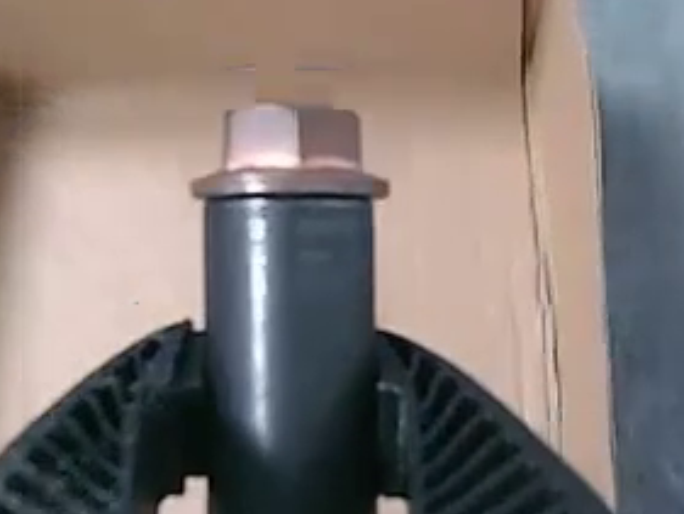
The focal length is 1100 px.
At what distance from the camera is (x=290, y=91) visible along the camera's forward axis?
12.51 inches

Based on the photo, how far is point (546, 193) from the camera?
0.290 m

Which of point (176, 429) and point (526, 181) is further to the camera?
point (526, 181)

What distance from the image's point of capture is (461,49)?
0.303 m

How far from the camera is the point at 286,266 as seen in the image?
0.121 meters

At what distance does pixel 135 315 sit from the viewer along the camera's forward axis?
30.2 cm

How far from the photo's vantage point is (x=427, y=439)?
0.115m

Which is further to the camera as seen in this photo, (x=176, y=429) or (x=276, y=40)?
(x=276, y=40)

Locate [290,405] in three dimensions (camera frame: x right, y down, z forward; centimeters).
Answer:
(-0.6, 1.6, 12.2)

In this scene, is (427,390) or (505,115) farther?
(505,115)

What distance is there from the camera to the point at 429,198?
0.299m

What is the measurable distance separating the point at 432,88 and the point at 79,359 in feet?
0.402

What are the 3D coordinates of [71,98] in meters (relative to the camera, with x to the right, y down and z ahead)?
(-0.080, -0.047, 0.326)

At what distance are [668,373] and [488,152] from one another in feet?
0.246

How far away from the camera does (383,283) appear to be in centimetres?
29.4

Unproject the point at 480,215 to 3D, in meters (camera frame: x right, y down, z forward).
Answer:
(0.037, -0.011, 0.294)

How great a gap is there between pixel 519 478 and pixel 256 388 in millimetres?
31

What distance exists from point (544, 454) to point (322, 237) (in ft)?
0.110

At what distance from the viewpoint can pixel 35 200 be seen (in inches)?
12.63
